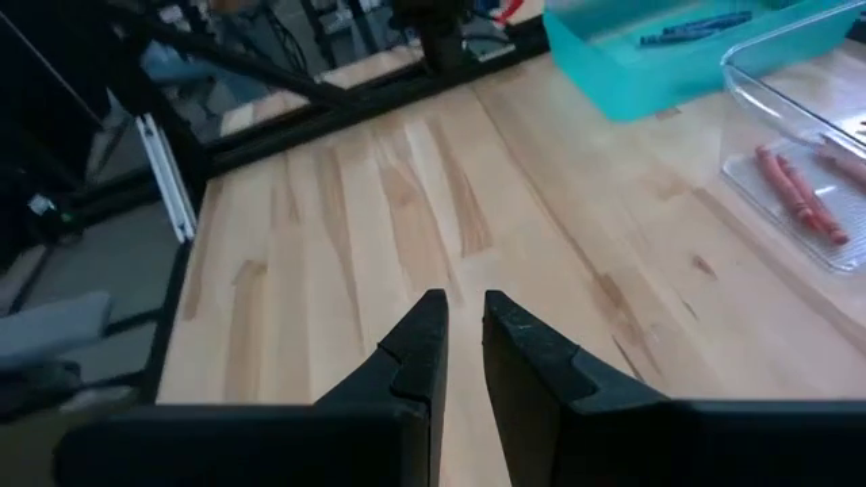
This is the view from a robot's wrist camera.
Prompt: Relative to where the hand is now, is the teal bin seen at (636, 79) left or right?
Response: right

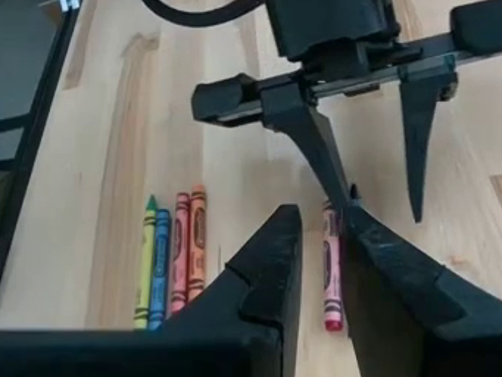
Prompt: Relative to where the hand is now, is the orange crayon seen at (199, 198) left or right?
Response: left

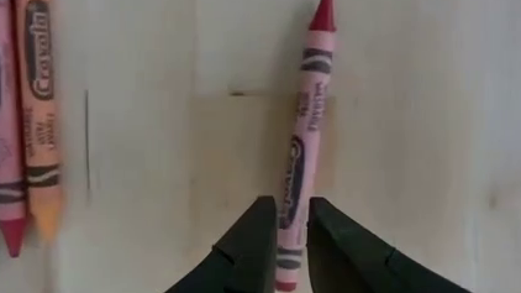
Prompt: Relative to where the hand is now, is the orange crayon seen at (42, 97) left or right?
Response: left

